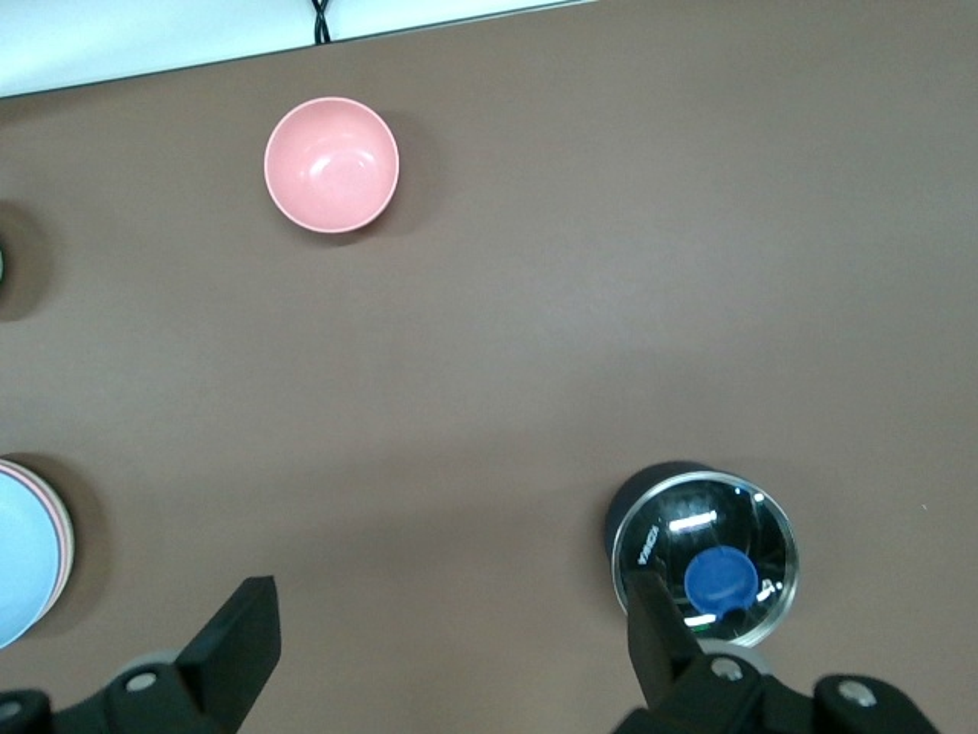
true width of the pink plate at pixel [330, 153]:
0.138 m.
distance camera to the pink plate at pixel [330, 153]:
0.638 m.
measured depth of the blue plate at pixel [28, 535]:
0.627 m.
